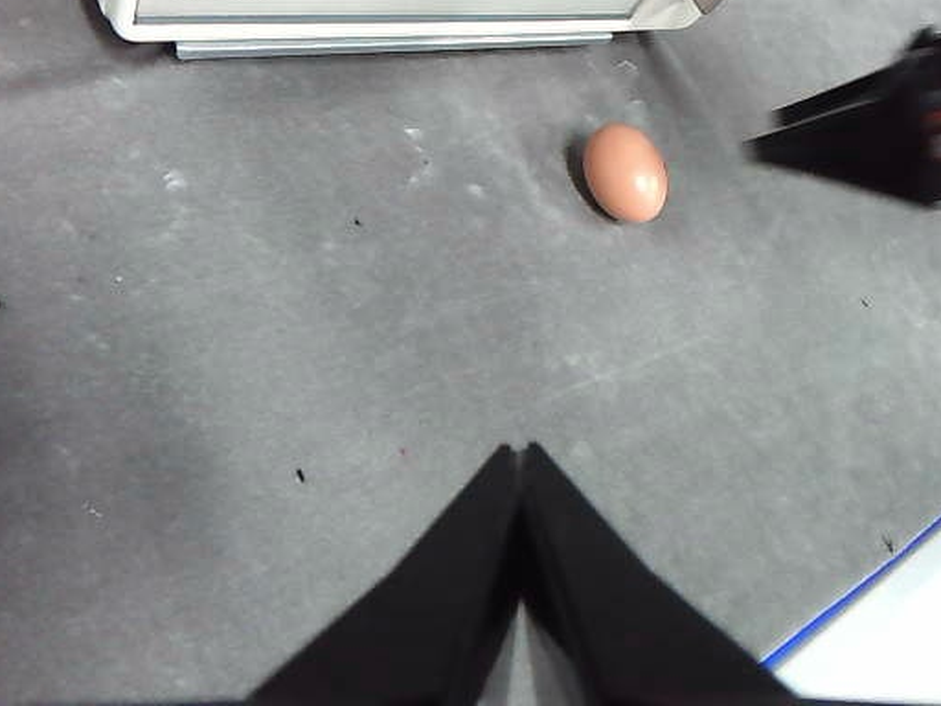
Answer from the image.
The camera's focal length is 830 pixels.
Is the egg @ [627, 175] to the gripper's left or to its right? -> right
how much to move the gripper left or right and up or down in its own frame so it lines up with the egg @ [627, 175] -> 6cm to the right, 4cm down
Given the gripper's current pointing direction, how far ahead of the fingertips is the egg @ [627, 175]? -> approx. 34cm
